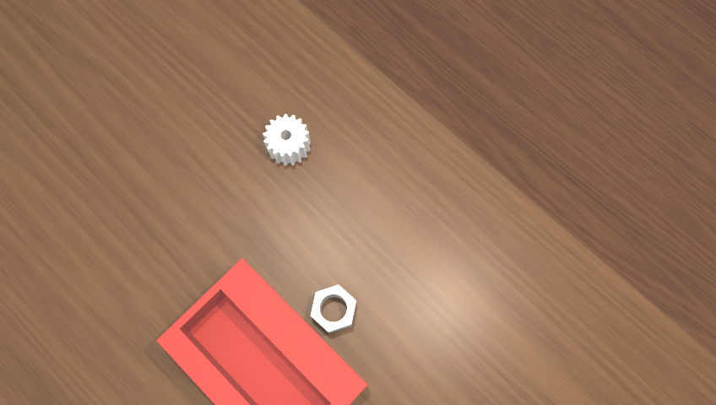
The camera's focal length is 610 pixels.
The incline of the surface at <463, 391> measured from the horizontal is 0°.
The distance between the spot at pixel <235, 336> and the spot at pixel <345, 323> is 0.087m.
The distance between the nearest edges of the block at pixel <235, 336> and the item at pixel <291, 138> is 0.089m.
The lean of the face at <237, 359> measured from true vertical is 90°.
